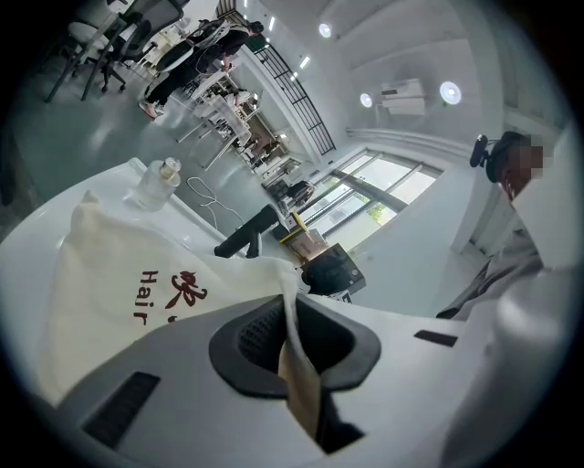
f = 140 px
Find the distance between the surface at [324, 156] and the camera. Measure in m. Leave out the unit.

5.53

Can you estimate how far the surface at [202, 111] is from the surface at [316, 111] in m? Leave out the unit.

5.15

Estimate how far the surface at [408, 171] lies from the surface at [341, 276] in the physical scene. Measure in m. Leave out the unit.

3.86

Check: the surface at [316, 111] nearer than 9 m to camera? Yes or no?

yes

Estimate the distance from the camera to the surface at [408, 171]. Measure in m. Leave out the unit.

3.03

